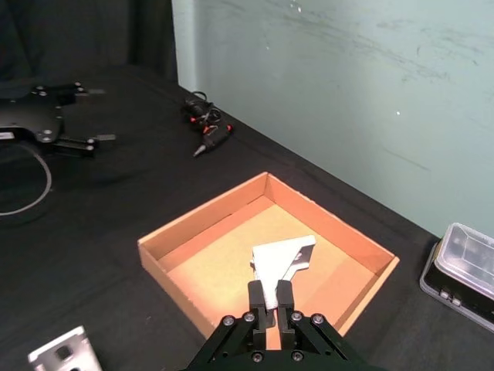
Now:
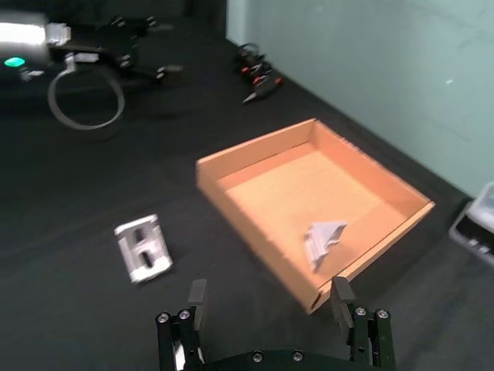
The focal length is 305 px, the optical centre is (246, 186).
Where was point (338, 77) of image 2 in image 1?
[292, 113]
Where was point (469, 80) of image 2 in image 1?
[416, 112]
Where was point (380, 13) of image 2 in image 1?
[325, 51]
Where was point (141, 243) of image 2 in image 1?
[68, 360]
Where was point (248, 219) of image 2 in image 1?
[196, 311]
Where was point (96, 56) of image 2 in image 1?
[10, 134]
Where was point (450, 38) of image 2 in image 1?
[392, 73]
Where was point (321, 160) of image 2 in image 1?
[279, 214]
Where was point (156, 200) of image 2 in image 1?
[88, 294]
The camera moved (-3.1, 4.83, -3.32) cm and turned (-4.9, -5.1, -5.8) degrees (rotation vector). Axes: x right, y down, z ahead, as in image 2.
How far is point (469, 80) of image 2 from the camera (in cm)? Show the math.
In image 1: (416, 112)
Lens distortion: small
With the camera's turn undone = (416, 112) rotated by (4.9, 5.1, 5.8) degrees = (467, 99)
Shift in y = 99 − 80 = 19 px
Pixels from centre = 99 − 186 = -87 px
Depth = (focal length × move down − pixels from centre × move ahead) ÷ shift = (305 × 4.83 − (-87) × (-3.32)) ÷ 19 = (1473.15 − 288.84) ÷ 19 = 1184.31 ÷ 19 = 62.3 cm
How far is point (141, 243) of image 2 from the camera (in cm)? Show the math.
In image 1: (68, 360)
Lens distortion: small
With the camera's turn undone = (68, 360) rotated by (4.9, 5.1, 5.8) degrees = (95, 304)
Shift in y = 304 − 243 = 61 px
Pixels from centre = 304 − 186 = 118 px
Depth = (focal length × move down − pixels from centre × move ahead) ÷ shift = (305 × 4.83 − 118 × (-3.32)) ÷ 61 = (1473.15 − (-391.76)) ÷ 61 = 1864.91 ÷ 61 = 30.6 cm
